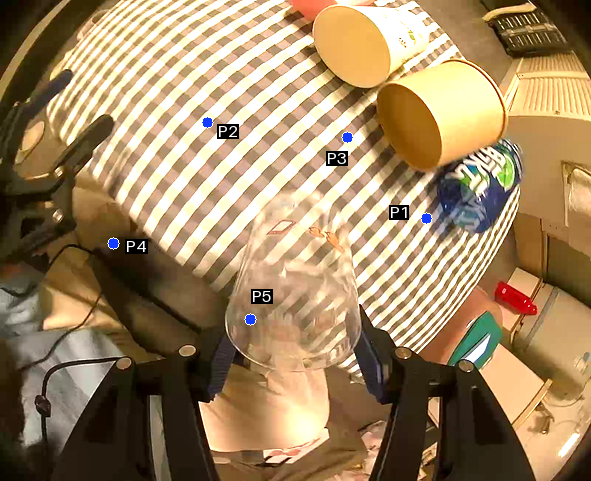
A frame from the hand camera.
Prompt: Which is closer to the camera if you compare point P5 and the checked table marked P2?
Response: Point P5.

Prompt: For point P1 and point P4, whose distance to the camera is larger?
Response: Point P4.

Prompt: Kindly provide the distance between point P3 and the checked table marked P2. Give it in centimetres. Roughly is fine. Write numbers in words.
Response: Eleven centimetres.

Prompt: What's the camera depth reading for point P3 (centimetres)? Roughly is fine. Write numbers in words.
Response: Sixteen centimetres.

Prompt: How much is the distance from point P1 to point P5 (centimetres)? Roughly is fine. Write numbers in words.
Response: Twenty centimetres.

